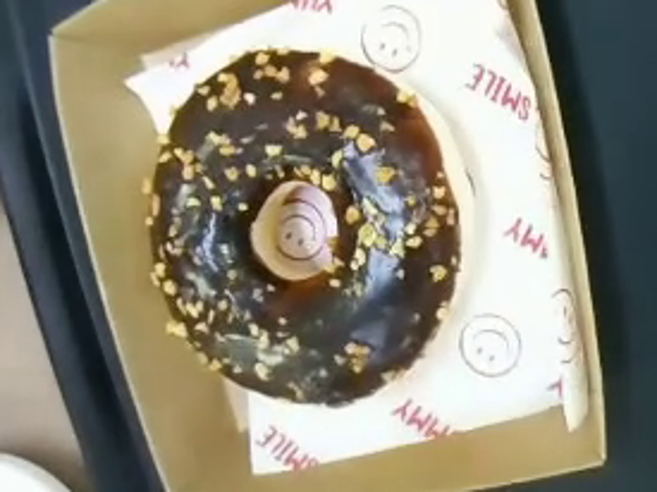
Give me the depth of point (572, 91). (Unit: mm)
222 millimeters
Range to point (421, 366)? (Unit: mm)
233 millimeters
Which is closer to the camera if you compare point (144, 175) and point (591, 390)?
Point (591, 390)
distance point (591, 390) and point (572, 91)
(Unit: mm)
80 millimeters
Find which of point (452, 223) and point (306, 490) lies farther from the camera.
Point (306, 490)
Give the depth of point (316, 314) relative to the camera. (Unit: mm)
224 millimeters
